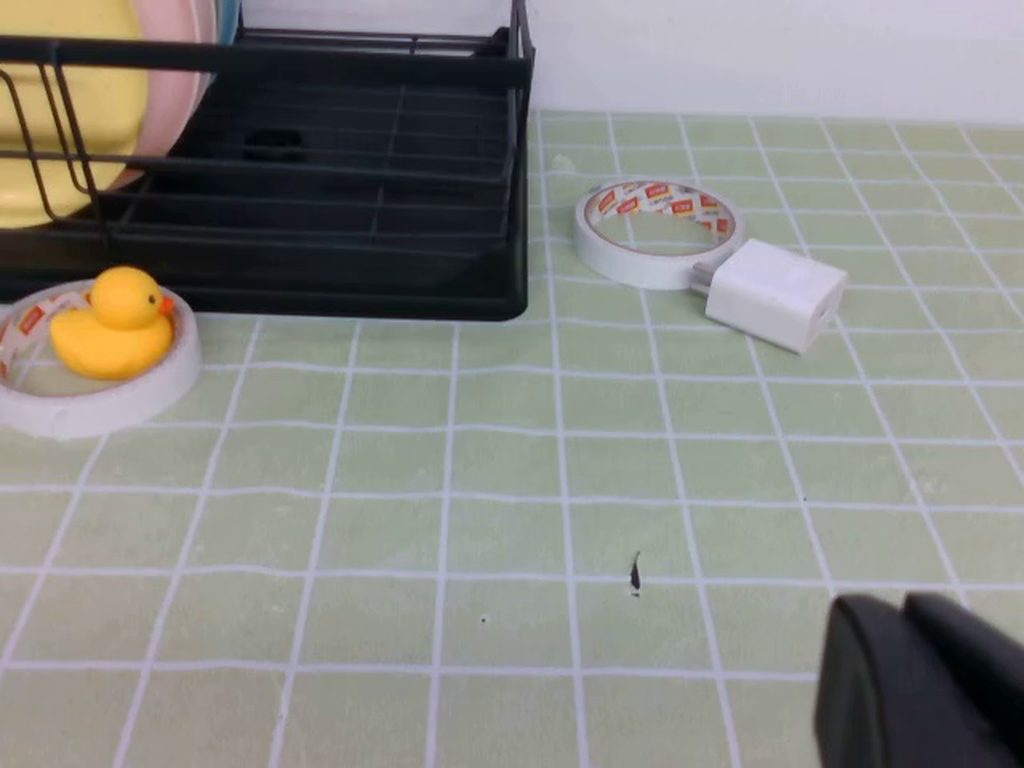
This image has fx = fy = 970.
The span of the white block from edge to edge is 6.3 centimeters.
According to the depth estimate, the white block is 48.0 centimeters from the camera.
